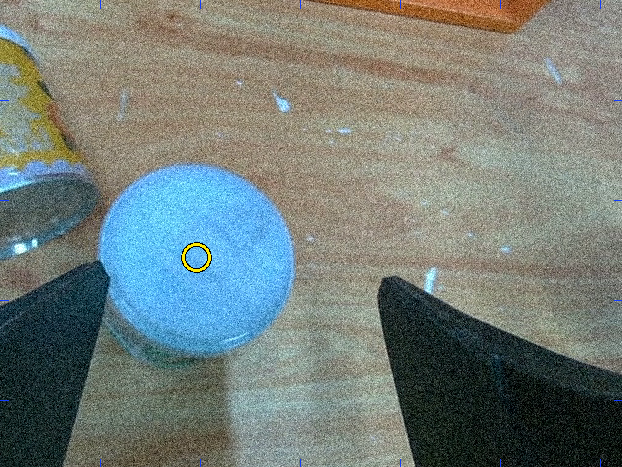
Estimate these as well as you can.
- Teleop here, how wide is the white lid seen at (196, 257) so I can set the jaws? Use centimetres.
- 6.6 cm
